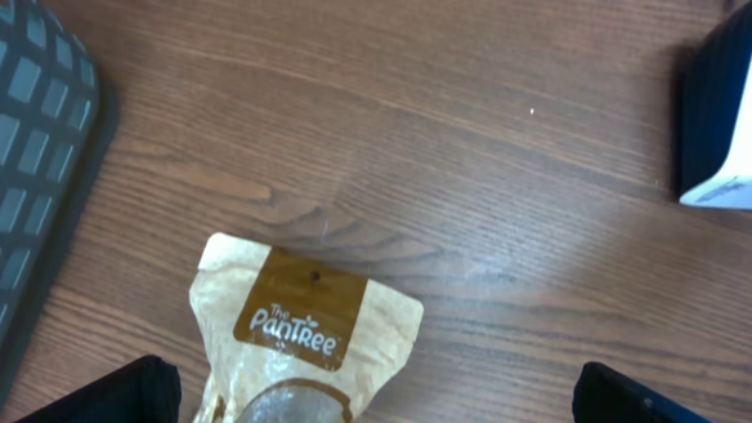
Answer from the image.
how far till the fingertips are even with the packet 13 cm.
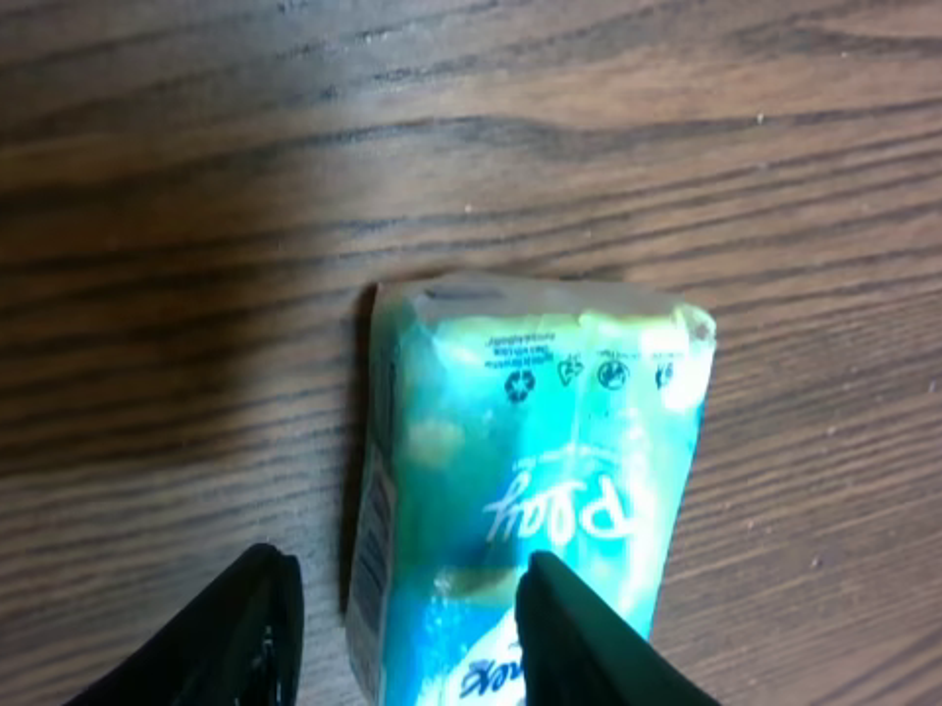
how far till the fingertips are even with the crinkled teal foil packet 1 cm.
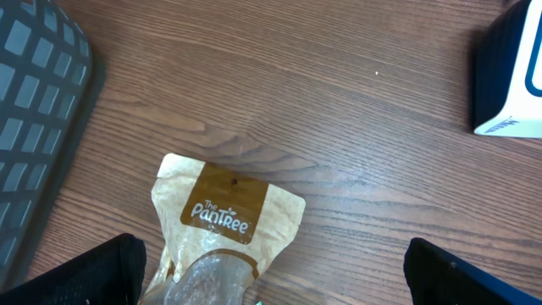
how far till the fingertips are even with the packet 13 cm.
